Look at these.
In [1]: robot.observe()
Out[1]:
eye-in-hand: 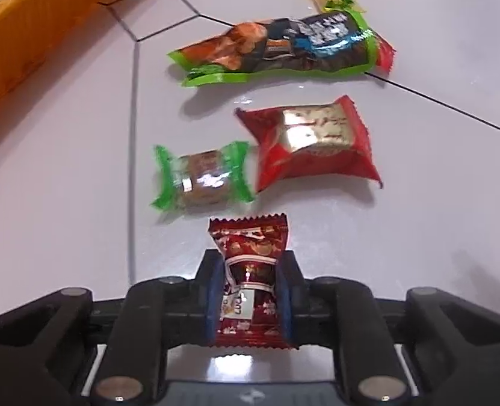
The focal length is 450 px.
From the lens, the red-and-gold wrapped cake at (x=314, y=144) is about 187 mm away.
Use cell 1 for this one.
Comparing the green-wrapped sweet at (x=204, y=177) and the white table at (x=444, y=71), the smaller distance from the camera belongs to the green-wrapped sweet.
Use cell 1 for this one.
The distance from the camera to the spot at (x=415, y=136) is 233 mm.
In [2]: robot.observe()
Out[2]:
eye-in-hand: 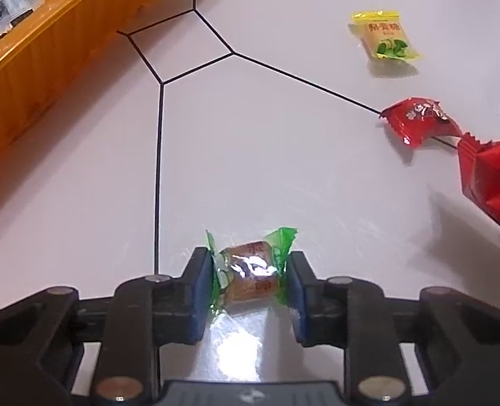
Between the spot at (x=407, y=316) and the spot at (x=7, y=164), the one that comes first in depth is the spot at (x=407, y=316).
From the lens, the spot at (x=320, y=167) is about 208 mm away.
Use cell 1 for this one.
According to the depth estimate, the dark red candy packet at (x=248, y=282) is 144 mm from the camera.
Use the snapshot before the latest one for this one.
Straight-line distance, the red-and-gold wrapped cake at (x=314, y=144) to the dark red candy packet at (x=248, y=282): 72 mm.
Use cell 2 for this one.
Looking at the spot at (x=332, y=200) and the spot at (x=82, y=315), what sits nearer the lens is the spot at (x=82, y=315).
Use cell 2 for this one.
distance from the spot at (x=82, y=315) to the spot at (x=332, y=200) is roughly 134 mm
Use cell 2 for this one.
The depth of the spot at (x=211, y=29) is 244 mm.
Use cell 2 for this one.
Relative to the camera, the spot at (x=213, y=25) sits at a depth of 246 mm.
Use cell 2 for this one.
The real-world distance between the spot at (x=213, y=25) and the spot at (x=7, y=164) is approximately 139 mm.
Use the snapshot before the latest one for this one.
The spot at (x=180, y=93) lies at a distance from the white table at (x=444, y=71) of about 166 mm.
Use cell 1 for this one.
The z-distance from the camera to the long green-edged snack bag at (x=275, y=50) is 224 mm.
